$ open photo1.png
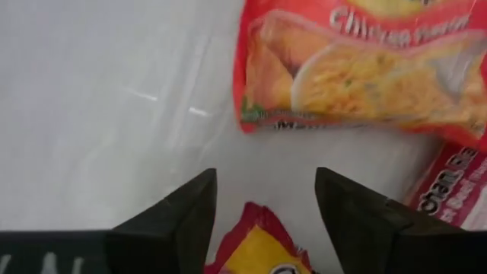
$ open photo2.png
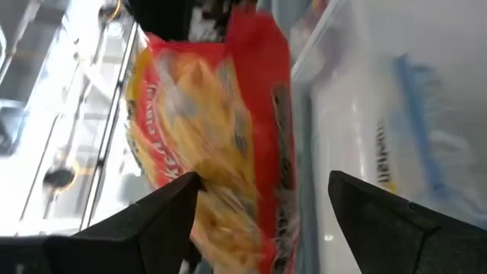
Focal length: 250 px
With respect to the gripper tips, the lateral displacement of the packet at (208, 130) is 1.0 inches to the left.
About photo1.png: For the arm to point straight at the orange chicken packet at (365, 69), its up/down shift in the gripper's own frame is 1.8 inches up.
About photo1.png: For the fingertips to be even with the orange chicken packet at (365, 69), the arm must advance 0.9 inches.
